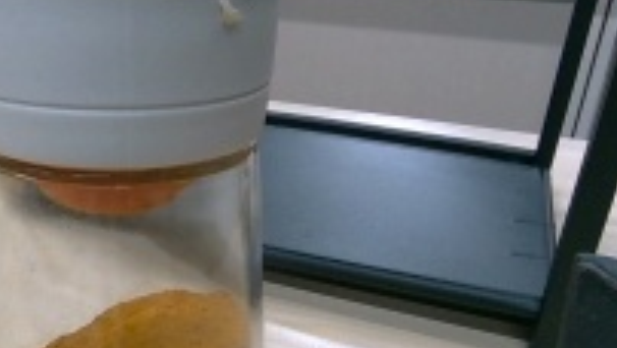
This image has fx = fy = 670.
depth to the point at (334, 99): 175 cm
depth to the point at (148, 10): 9 cm
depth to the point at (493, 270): 30 cm
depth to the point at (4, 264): 11 cm
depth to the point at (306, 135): 46 cm
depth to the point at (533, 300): 27 cm
